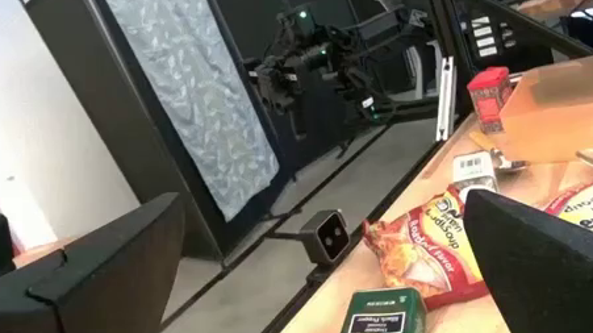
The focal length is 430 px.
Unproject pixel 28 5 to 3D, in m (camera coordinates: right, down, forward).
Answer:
(-1.495, -0.893, 2.308)

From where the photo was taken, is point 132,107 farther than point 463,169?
Yes

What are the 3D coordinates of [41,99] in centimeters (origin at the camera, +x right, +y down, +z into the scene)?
(-142.6, -37.5, 235.3)

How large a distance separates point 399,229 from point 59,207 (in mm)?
2418

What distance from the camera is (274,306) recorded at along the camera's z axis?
1918mm

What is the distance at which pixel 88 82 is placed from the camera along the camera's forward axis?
2335 millimetres

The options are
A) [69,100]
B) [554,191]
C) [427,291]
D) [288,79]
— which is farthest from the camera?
[69,100]

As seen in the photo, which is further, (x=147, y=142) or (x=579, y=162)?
(x=147, y=142)

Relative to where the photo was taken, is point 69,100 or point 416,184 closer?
point 416,184

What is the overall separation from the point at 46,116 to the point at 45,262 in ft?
8.812

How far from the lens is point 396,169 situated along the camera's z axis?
286.6 centimetres

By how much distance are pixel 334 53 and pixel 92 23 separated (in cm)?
173.3

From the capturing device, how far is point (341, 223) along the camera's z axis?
0.490 metres

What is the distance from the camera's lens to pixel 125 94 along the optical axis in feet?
7.317

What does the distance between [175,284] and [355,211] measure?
1.104 m

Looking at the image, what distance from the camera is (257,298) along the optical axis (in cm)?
204.0

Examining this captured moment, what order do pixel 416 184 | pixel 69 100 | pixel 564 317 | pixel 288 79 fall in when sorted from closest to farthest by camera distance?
pixel 564 317, pixel 416 184, pixel 288 79, pixel 69 100

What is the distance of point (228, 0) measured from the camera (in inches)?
110.43

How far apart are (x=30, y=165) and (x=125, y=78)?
726 millimetres

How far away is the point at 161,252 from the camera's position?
9.1 cm

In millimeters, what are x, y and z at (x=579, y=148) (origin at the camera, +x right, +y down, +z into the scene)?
(314, -21, 475)

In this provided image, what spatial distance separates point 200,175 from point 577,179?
216.5 centimetres

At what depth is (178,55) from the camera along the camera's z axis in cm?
246.8
